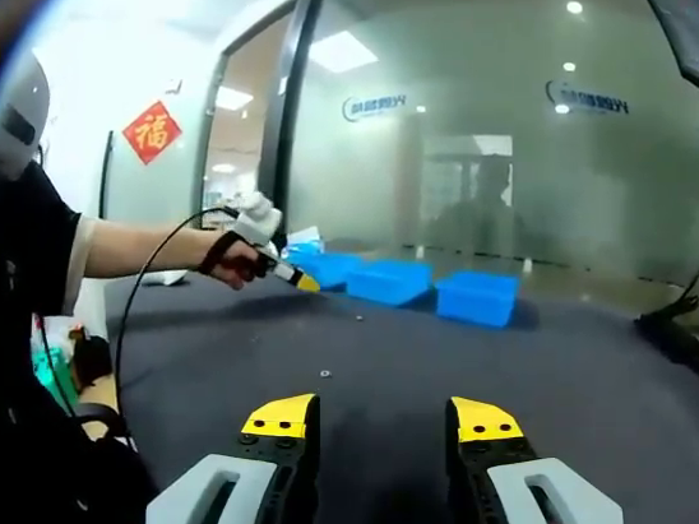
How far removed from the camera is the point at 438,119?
2.136 feet

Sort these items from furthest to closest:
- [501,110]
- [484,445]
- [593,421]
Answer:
[501,110] → [593,421] → [484,445]

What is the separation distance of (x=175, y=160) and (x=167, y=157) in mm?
62

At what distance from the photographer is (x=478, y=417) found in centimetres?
7.5

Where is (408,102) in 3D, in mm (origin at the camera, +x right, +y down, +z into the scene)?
(163, -482, 697)

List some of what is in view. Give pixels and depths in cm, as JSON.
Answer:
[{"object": "table", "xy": [575, 392], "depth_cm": 16.1}, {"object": "bins", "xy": [390, 281], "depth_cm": 44.3}]

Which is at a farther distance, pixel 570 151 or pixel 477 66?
pixel 477 66

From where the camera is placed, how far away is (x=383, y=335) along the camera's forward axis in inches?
12.74

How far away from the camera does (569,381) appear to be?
0.18m

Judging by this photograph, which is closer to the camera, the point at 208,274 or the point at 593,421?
the point at 593,421

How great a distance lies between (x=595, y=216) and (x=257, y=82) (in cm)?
189.4

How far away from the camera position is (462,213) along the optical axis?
647mm

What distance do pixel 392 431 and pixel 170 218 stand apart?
1882mm

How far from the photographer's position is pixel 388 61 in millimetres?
719

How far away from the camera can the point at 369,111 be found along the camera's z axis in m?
0.78

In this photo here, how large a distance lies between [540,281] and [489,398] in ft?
1.65

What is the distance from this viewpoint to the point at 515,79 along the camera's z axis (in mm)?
495

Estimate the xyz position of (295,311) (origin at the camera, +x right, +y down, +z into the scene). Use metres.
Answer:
(-0.084, 0.075, 0.404)
